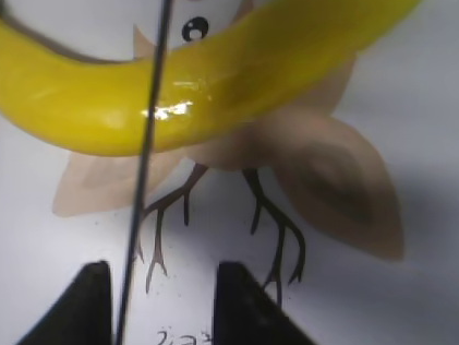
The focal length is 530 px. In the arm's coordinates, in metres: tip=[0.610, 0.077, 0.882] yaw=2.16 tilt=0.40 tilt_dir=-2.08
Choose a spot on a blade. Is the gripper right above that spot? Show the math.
Blade: at (148, 133)
Going straight down, the gripper lands at: (204, 241)
Gap right in the image ≈ -0.018 m
Gap up in the image ≈ 0.042 m
Image right, in the arm's axes = (cos(yaw), sin(yaw)) = (cos(2.16), sin(2.16)) = (-0.556, 0.831)
Image up, in the arm's axes = (-sin(yaw), cos(yaw)) = (-0.831, -0.556)
Move = gap right * image right + gap up * image up = -0.018 * (-0.556, 0.831) + 0.042 * (-0.831, -0.556) = (-0.025, -0.038) m
Goal = tip + move = (0.610, 0.077) + (-0.025, -0.038) = (0.585, 0.039) m
Length of the move = sqrt((-0.025)^2 + (-0.038)^2) = 0.045 m
Lined up (within 0.02 m)? 0.045 >= 0.02, so no
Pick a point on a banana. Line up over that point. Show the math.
Banana: at (237, 67)
Going straight down, the gripper lands at: (204, 241)
Gap right in the image ≈ 0.013 m
Gap up in the image ≈ 0.063 m
Image right, in the arm's axes = (cos(yaw), sin(yaw)) = (cos(2.16), sin(2.16)) = (-0.556, 0.831)
Image up, in the arm's axes = (-sin(yaw), cos(yaw)) = (-0.831, -0.556)
Move = gap right * image right + gap up * image up = 0.013 * (-0.556, 0.831) + 0.063 * (-0.831, -0.556) = (-0.060, -0.024) m
Goal = tip + move = (0.610, 0.077) + (-0.060, -0.024) = (0.550, 0.053) m
Length of the move = sqrt((-0.060)^2 + (-0.024)^2) = 0.065 m
Lined up before the move (within 0.02 m)? 0.065 >= 0.02, so no
